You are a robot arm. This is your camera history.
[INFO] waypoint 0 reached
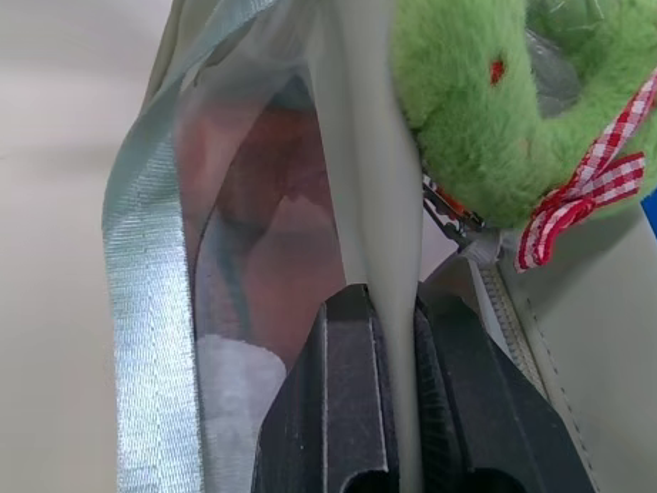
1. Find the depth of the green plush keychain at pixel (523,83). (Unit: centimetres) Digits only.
8.7
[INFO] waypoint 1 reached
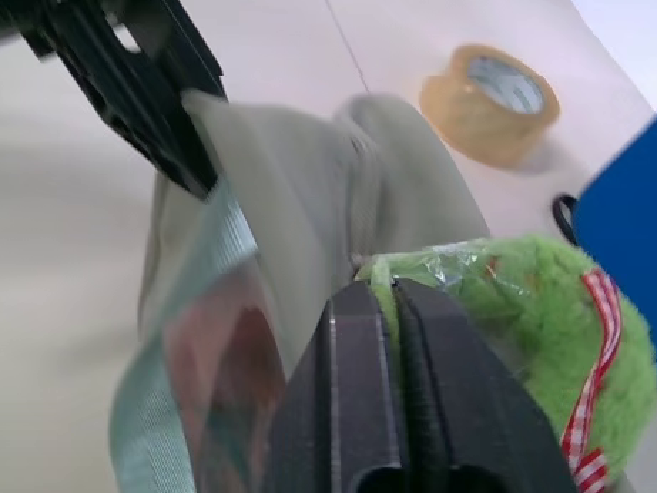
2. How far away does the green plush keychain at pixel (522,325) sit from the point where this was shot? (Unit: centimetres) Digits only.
10.8
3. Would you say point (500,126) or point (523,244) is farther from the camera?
point (500,126)
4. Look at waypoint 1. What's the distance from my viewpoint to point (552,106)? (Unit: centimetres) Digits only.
44.9
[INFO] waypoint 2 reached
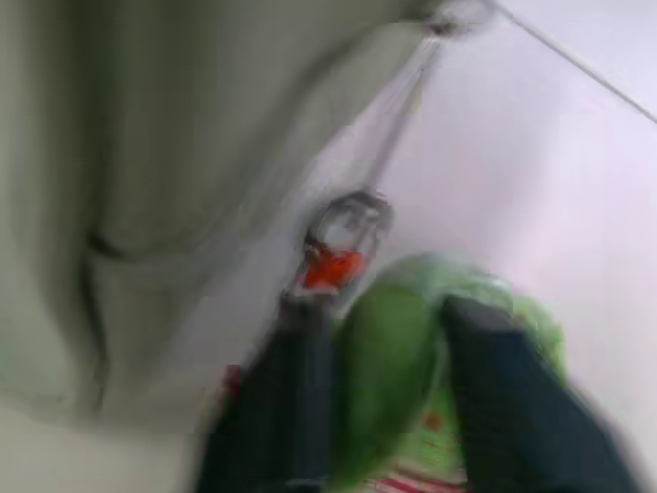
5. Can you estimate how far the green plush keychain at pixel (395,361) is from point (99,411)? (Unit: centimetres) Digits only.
5.5
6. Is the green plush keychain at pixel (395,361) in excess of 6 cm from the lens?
Yes.
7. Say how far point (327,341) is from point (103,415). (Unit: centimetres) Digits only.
5.0
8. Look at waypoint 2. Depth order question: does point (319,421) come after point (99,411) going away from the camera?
No.
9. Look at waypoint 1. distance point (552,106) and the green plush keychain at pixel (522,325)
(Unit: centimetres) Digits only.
38.9
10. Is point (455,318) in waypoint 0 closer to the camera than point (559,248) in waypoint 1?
Yes.
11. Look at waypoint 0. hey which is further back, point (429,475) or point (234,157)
point (234,157)
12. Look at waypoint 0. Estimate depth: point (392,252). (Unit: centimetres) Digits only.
8.4
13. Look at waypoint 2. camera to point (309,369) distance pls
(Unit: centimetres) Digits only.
7.1
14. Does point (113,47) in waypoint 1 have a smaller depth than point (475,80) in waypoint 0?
No.
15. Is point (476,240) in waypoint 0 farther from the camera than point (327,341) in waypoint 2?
Yes.
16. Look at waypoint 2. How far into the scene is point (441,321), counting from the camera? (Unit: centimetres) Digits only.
8.8
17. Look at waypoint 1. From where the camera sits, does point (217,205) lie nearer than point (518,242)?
No.
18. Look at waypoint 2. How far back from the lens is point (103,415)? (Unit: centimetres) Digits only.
10.0
